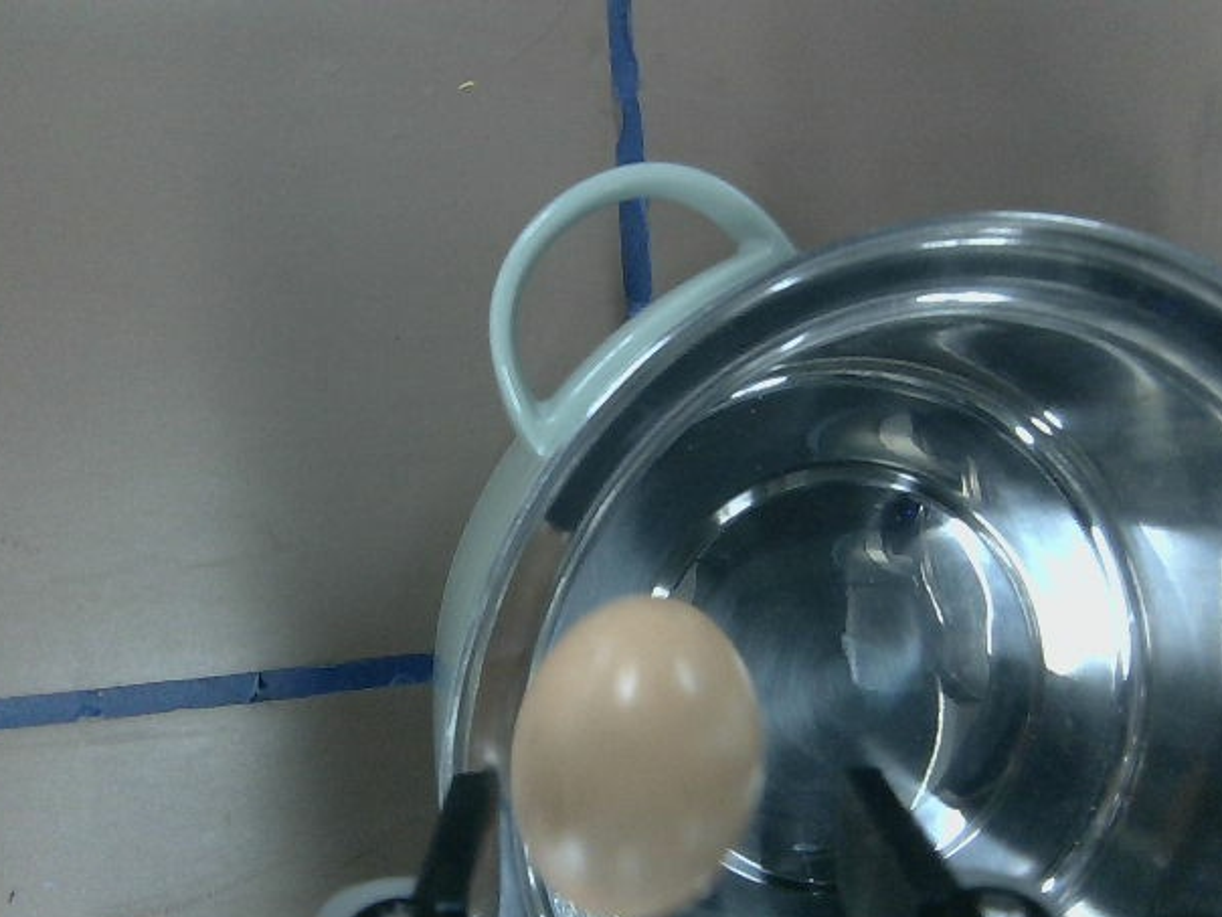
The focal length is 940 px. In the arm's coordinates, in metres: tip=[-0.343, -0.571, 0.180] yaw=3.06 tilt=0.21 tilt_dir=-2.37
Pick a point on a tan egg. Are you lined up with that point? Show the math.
Tan egg: at (638, 729)
Going straight down, the gripper lands at: (616, 754)
Error right in the image ≈ 0.006 m
Error up in the image ≈ 0.004 m
Image right, in the arm's axes = (cos(yaw), sin(yaw)) = (cos(3.06), sin(3.06)) = (-0.997, 0.082)
Image up, in the arm's axes = (-sin(yaw), cos(yaw)) = (-0.082, -0.997)
Move = error right * image right + error up * image up = 0.006 * (-0.997, 0.082) + 0.004 * (-0.082, -0.997) = (-0.006, -0.003) m
Target = tip + move = (-0.343, -0.571) + (-0.006, -0.003) = (-0.349, -0.574) m
Length of the move = sqrt((-0.006)^2 + (-0.003)^2) = 0.007 m
Lined up (within 0.02 m)? 0.007 < 0.02, so yes
